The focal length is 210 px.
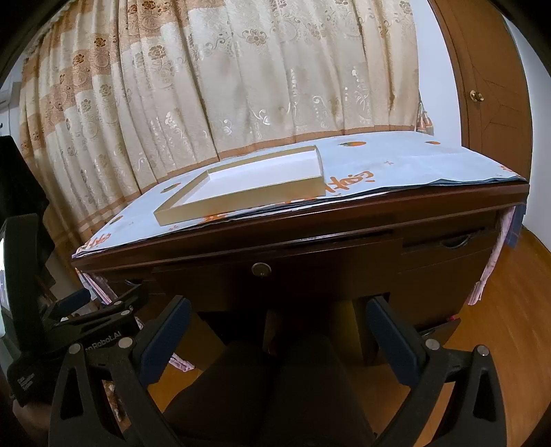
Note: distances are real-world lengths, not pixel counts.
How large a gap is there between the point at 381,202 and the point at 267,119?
0.633 m

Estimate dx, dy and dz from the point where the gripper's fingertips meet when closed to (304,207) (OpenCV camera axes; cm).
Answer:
(3.3, -7.5, 14.9)

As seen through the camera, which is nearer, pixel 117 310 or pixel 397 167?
pixel 117 310

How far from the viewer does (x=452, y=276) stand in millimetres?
363

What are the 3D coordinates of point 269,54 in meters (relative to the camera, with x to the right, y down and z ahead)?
(-0.035, -0.663, 0.560)

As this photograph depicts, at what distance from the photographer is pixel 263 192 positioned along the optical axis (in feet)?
0.975

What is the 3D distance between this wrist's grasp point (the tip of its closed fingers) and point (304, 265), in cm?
19.1

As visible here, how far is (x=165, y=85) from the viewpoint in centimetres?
60.1

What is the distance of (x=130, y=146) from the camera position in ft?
2.427

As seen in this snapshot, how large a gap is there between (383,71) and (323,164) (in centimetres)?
55.4

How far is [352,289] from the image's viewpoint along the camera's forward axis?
341 millimetres

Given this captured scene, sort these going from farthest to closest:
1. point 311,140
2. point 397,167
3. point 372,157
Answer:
point 311,140
point 372,157
point 397,167

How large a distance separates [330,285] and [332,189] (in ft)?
0.508

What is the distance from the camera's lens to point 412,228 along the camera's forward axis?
29.3cm

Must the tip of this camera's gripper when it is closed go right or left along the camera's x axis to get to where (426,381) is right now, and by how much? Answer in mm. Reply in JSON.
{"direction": "right", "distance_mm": 47}

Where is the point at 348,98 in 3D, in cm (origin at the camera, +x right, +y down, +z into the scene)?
(25.9, -51.0, 63.3)

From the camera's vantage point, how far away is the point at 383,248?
0.294 m

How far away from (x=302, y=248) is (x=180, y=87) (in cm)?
79.9

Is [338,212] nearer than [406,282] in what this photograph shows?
Yes

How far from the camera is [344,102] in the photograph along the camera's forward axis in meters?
0.648

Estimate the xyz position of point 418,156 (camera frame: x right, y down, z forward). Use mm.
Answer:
(304, -175, 364)

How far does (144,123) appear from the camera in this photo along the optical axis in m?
0.684

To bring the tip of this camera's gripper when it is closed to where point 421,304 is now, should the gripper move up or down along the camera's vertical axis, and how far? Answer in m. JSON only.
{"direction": "down", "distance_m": 0.132}

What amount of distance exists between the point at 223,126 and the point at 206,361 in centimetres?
94.4

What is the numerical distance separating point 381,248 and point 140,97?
1008 millimetres

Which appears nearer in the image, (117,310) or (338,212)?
(117,310)

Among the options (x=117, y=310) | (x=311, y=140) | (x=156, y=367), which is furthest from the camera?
(x=311, y=140)
